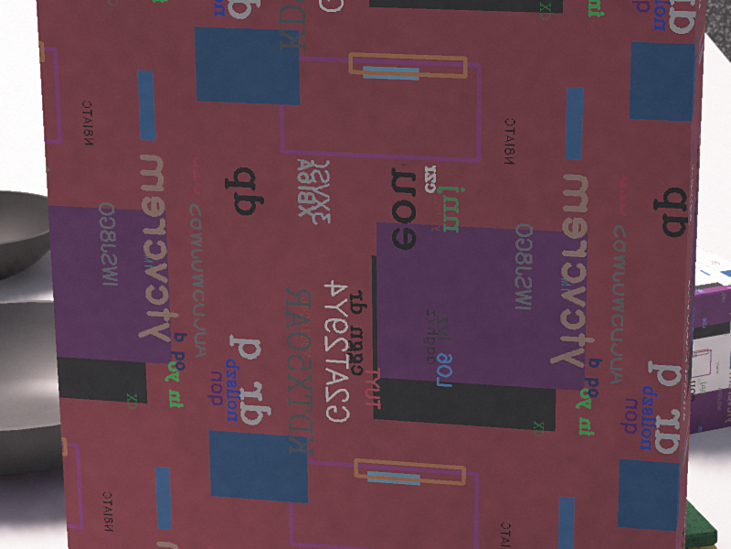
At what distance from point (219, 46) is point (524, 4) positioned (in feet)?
0.337

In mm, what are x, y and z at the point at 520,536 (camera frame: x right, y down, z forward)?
(54, 91, 777)

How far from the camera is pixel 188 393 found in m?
0.785

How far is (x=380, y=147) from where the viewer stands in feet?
2.435

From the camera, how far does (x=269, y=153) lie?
0.751m

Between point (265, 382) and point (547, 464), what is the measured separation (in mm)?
102

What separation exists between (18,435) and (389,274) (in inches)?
10.97

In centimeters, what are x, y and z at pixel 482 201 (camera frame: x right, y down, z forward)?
(3.9, -2.4, 74.1)

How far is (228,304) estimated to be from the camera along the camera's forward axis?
77.1 centimetres

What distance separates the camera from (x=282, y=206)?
2.480 feet

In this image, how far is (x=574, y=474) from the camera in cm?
76.6

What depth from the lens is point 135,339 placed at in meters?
0.783

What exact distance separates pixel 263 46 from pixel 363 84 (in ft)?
0.116

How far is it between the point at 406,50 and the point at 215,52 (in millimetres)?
65

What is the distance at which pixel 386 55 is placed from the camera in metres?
0.732

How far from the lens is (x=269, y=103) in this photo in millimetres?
745

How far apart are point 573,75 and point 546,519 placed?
0.516ft

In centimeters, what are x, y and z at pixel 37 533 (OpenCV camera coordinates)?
(-14.2, 11.2, 96.6)
